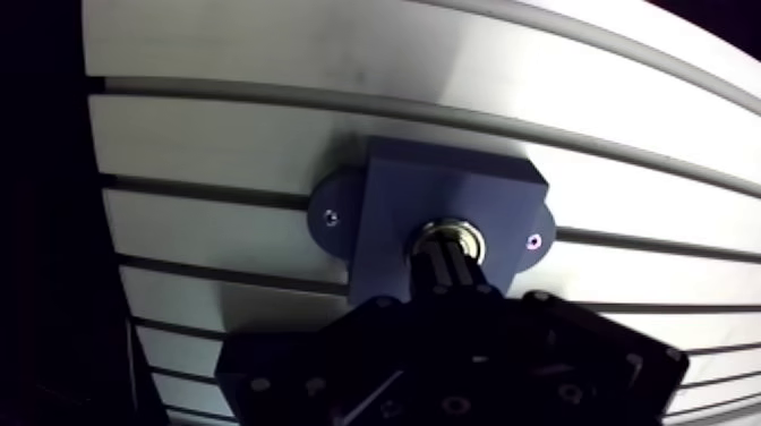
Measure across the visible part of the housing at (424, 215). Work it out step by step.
Real span ≈ 10.3 cm
Edges: (308, 226), (544, 204)
Apparent span = √((544 - 308)² + (226 - 204)²) = 237 px
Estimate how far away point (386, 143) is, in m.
0.17
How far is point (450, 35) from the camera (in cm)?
15.8
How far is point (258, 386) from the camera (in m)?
0.09
